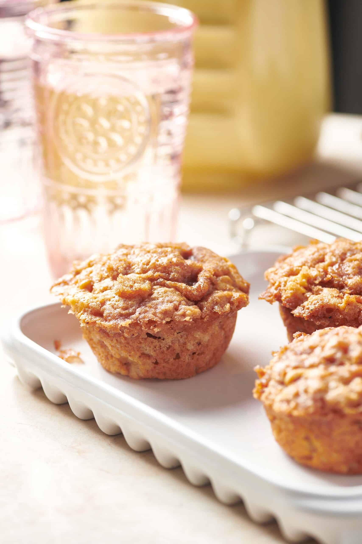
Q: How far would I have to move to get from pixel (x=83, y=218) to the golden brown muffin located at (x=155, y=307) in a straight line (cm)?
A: 14.7 cm
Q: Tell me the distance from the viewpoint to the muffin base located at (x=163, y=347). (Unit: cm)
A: 44.9 cm
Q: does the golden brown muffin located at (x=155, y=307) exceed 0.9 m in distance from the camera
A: nope
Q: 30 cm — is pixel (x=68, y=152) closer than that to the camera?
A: nope
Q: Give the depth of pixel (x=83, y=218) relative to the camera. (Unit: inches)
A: 22.8 in
